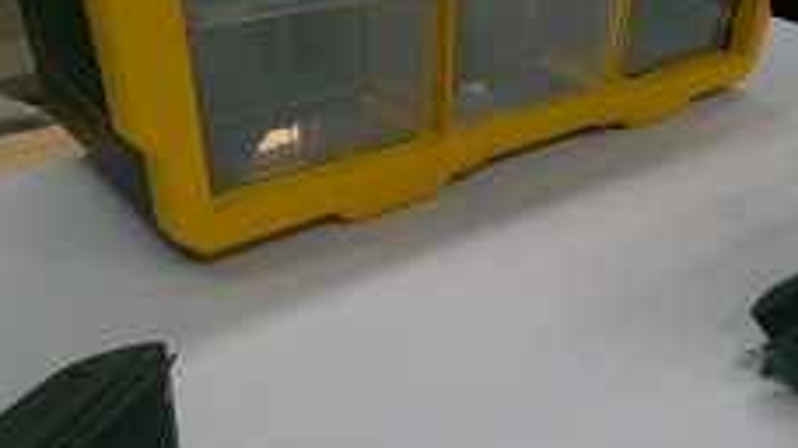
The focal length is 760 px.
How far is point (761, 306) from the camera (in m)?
0.266
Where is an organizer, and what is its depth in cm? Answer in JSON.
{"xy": [299, 54], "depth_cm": 29.1}
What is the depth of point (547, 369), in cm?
26.2
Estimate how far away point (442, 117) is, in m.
0.348
